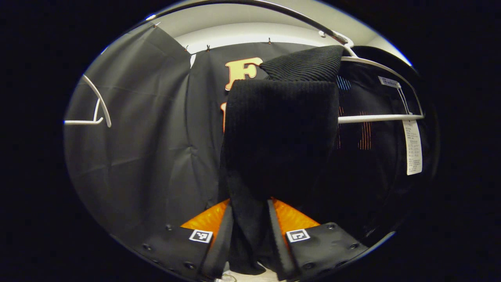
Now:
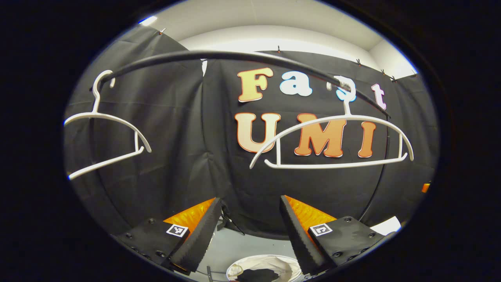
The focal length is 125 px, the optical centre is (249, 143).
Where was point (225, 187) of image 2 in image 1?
[211, 187]
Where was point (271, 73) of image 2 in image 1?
[260, 62]
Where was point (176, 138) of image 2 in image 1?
[156, 129]
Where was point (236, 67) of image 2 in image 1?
[225, 57]
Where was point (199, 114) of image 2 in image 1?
[182, 106]
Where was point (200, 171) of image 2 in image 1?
[182, 168]
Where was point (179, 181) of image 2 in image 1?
[158, 178]
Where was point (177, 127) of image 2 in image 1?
[157, 117]
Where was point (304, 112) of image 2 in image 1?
hidden
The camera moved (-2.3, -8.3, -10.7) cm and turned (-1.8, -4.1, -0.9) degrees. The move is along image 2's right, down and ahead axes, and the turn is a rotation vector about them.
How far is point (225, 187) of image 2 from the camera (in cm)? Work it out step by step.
Same point in image 1: (211, 187)
Lens distortion: too large to triangulate
Depth ≈ 96.3 cm
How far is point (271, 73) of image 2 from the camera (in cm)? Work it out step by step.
Same point in image 1: (260, 62)
Lens distortion: too large to triangulate
Depth ≈ 79.6 cm
